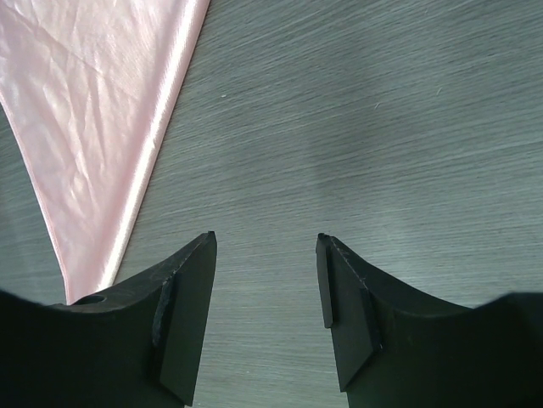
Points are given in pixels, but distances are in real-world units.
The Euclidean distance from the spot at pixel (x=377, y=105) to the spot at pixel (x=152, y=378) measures 214 mm.
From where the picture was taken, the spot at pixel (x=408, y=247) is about 242 mm away.
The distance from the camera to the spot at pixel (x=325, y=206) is 262 mm.
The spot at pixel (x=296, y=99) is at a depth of 253 mm.
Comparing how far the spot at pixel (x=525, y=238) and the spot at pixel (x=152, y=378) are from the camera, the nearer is the spot at pixel (x=152, y=378).
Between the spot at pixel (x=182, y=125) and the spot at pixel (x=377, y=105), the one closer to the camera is the spot at pixel (x=377, y=105).
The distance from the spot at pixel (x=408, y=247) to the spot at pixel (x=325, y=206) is 68 mm.
